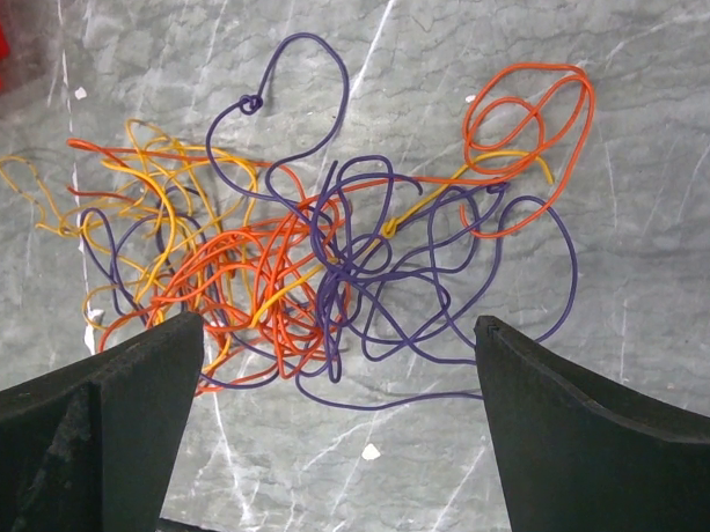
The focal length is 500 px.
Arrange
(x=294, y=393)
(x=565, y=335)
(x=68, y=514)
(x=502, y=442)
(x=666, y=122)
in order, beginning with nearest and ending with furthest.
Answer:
(x=68, y=514) → (x=502, y=442) → (x=666, y=122) → (x=565, y=335) → (x=294, y=393)

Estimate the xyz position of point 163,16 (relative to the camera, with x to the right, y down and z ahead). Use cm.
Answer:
(-9.3, -12.2, 24.2)

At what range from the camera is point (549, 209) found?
0.661 ft

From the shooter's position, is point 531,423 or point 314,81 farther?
point 314,81

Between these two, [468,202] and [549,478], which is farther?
[468,202]

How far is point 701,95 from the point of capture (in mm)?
192

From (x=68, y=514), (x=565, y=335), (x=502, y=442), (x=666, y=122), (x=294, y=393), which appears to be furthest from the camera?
(x=294, y=393)

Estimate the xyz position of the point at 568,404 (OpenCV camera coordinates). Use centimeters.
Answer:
(3.5, 2.3, 8.3)

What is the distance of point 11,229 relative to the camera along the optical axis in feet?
0.973

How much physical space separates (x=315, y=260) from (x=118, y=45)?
149mm

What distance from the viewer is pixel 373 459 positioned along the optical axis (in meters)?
0.265

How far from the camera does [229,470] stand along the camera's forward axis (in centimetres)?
29.2

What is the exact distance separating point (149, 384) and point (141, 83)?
0.196m

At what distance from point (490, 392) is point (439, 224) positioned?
0.112m

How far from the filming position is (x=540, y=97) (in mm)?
207

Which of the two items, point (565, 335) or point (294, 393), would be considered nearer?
point (565, 335)

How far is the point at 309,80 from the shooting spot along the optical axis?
231mm

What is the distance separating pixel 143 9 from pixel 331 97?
0.351 ft

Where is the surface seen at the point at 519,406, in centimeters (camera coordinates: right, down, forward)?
(3.5, 3.0, 10.7)

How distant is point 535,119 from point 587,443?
0.541ft

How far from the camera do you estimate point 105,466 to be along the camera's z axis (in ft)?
0.303

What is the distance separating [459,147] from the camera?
0.220 m

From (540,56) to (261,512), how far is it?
27.9cm
